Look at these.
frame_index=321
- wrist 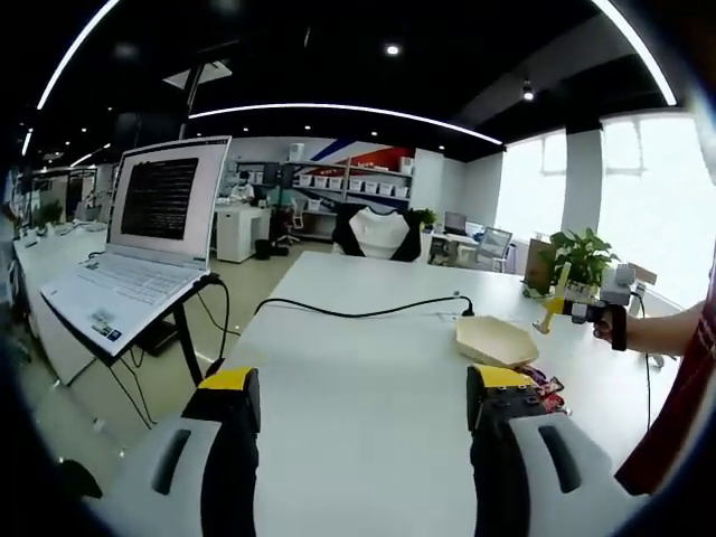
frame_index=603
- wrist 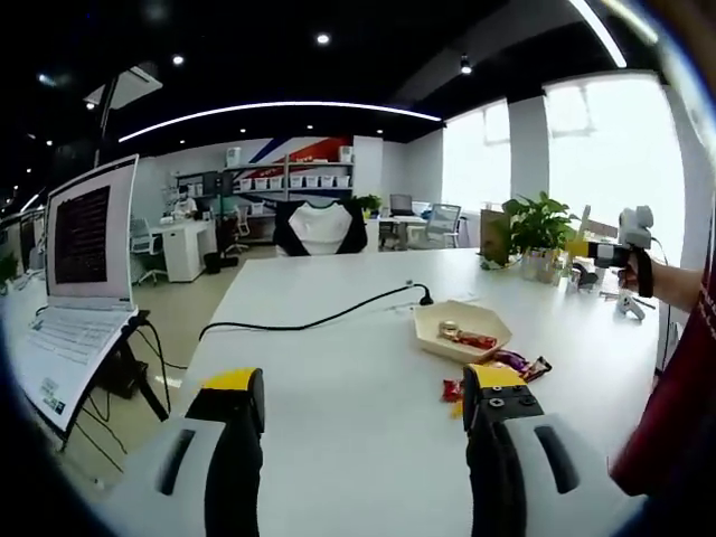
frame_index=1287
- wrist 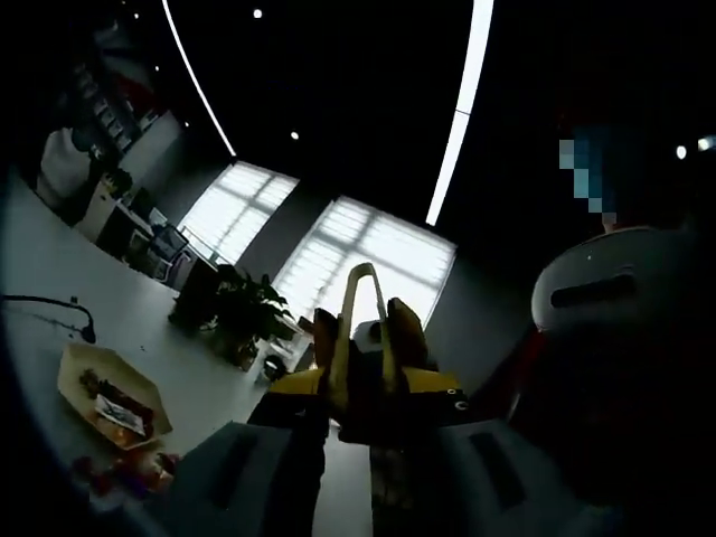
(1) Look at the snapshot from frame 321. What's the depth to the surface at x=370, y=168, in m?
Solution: 4.77m
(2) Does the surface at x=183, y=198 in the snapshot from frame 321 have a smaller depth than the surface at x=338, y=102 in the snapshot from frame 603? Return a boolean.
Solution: True
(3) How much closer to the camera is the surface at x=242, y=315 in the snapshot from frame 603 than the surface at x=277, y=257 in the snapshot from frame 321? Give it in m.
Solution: 3.06m
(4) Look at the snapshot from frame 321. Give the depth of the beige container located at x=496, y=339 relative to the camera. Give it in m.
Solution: 0.48m
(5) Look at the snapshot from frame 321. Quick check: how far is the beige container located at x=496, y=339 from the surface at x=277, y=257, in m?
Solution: 3.52m
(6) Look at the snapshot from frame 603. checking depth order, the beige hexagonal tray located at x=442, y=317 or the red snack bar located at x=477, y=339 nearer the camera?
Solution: The red snack bar
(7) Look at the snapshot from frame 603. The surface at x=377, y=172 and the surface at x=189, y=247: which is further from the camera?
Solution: The surface at x=377, y=172
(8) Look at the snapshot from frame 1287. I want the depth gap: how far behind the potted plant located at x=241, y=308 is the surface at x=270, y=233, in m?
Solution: 2.01m
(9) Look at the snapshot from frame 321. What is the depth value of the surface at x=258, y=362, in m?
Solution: 0.33m
